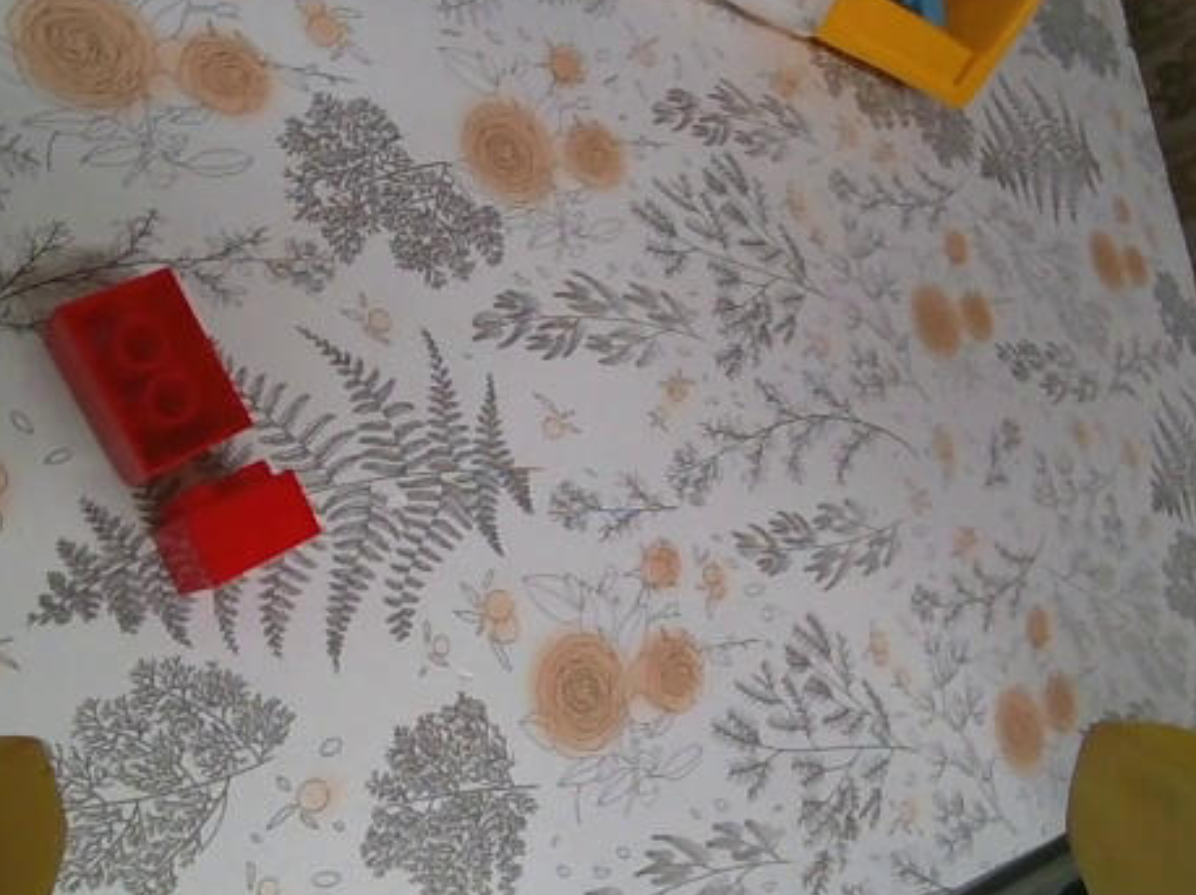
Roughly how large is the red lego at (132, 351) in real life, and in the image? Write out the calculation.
Actual size ≈ 4.7 cm
Opposite edges: (101, 293), (191, 458)
Size in the image = √((191 − 101)² + (458 − 293)²) = 188 px
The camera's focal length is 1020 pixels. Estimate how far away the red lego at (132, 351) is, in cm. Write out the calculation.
Distance = focal length × actual size ÷ size in the image = 1020 × 4.7 ÷ 188 = 25.5 cm
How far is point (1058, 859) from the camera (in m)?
0.475
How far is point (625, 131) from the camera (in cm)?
41.7
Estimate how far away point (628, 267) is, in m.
0.400
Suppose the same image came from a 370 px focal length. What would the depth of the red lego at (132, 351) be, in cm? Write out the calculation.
Distance = focal length × actual size ÷ size in the image = 370 × 4.7 ÷ 188 = 9.2 cm
